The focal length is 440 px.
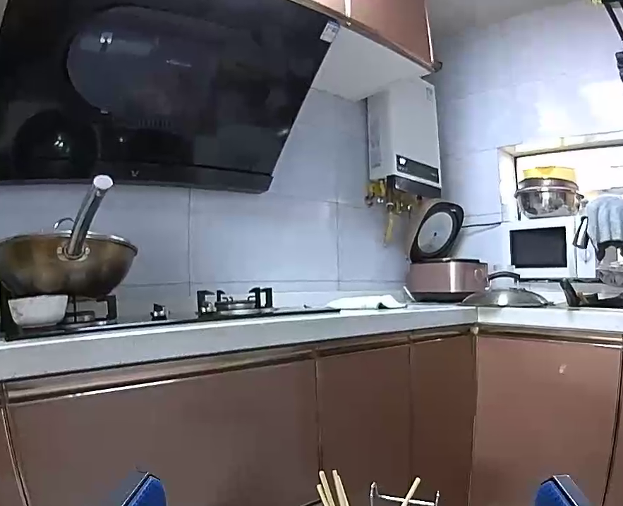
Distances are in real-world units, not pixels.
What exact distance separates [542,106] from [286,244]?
1.225 meters

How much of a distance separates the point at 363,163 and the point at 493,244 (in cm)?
64.3

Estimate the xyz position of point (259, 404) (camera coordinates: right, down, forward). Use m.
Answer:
(-0.095, 0.263, 0.733)

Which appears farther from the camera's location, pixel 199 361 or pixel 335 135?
pixel 335 135

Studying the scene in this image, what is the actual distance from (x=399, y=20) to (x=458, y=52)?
2.465 ft

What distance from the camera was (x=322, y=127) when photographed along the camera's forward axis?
1653 mm

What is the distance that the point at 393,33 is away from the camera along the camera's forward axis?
51.81 inches

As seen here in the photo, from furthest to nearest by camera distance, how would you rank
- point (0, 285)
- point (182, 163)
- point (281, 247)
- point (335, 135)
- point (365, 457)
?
point (335, 135), point (281, 247), point (182, 163), point (365, 457), point (0, 285)

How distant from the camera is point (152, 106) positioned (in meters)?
0.976

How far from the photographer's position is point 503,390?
1.103 metres

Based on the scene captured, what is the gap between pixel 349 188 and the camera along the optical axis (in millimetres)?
1713

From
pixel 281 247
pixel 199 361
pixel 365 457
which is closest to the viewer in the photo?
pixel 199 361

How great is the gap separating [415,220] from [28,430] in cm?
156.0

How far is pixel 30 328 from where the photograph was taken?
610 millimetres

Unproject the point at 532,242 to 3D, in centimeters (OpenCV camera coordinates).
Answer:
(86.6, -7.3, 157.9)

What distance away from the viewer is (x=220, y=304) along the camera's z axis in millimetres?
1045

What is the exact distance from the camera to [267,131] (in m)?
1.270

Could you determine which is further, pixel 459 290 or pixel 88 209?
pixel 459 290

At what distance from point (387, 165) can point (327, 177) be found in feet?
0.803

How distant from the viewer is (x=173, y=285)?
1239 mm

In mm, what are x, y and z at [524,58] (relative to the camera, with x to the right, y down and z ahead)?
(911, -939, 1670)

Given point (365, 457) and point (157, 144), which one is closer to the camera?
point (365, 457)

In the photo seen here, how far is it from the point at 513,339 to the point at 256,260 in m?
0.832
